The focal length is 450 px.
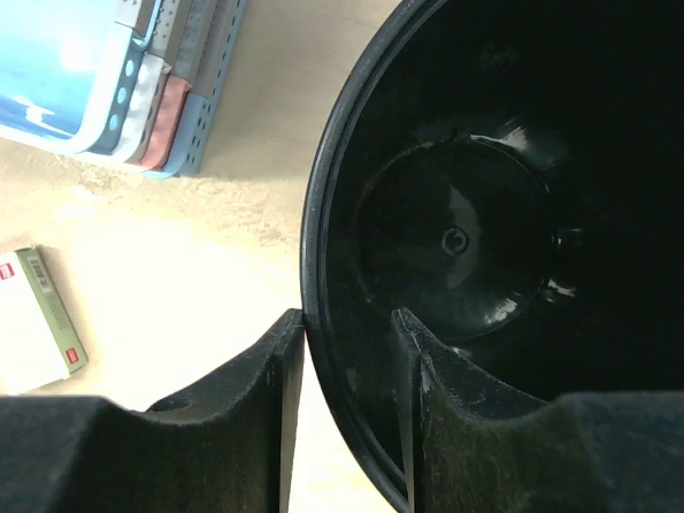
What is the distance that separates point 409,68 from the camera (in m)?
0.181

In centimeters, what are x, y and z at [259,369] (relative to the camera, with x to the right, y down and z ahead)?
(-1.7, 2.3, 9.1)

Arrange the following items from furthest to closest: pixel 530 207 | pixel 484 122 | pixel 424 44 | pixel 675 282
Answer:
pixel 530 207, pixel 484 122, pixel 675 282, pixel 424 44

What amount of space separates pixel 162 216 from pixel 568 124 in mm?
328

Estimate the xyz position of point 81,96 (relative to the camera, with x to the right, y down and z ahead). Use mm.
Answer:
(-190, -117, 332)

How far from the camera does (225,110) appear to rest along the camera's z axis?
0.400m

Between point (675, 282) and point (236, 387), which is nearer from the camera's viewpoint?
point (236, 387)

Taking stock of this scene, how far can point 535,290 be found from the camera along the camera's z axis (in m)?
0.274

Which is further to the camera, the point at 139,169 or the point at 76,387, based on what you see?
the point at 76,387

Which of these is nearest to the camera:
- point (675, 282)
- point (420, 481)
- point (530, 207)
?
point (420, 481)

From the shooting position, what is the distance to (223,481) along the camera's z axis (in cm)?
6.0

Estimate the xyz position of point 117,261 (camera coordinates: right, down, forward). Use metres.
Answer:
(-0.201, 0.005, 0.407)

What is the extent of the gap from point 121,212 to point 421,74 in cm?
31.5

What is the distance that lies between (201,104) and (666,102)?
0.291 metres

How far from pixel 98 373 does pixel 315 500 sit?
0.236 m

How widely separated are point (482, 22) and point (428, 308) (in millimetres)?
152

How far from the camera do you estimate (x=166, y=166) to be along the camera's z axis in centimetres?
31.9

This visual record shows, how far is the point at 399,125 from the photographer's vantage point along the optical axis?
22.6cm

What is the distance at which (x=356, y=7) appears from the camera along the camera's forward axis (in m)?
0.397

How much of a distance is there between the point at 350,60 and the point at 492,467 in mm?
401

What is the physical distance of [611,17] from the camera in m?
0.186

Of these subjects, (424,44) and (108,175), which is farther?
(108,175)

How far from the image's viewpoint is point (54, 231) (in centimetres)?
40.5
